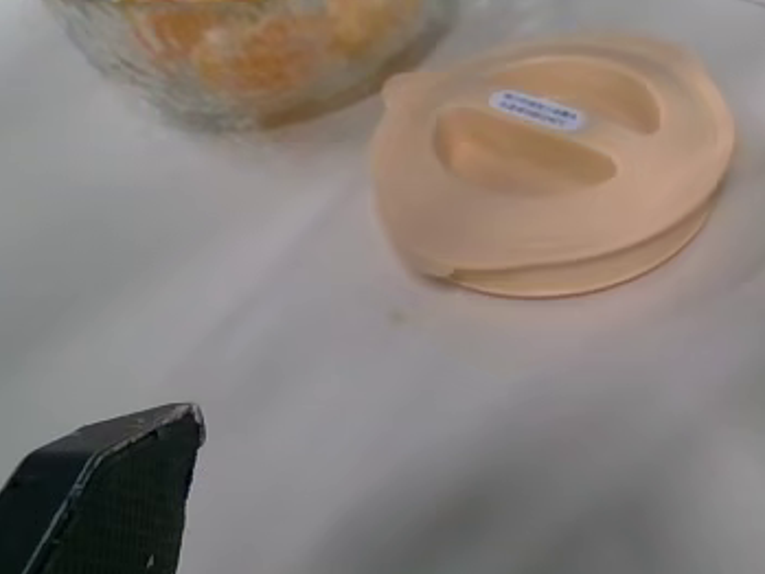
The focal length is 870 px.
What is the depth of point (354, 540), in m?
0.236
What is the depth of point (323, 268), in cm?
31.1
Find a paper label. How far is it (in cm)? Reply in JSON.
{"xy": [516, 104], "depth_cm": 32.5}
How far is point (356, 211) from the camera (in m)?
0.326
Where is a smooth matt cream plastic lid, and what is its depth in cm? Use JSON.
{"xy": [551, 167], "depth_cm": 31.5}
